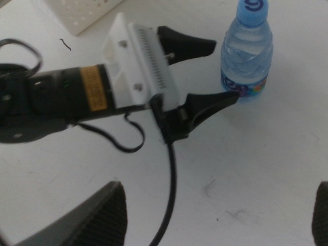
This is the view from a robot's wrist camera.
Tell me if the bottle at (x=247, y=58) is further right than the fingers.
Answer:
Yep
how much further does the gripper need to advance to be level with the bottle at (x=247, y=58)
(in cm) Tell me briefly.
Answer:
Around 25.0 cm to go.
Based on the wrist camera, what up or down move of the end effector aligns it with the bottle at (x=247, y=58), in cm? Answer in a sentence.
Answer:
Nudge it 1.8 cm up.
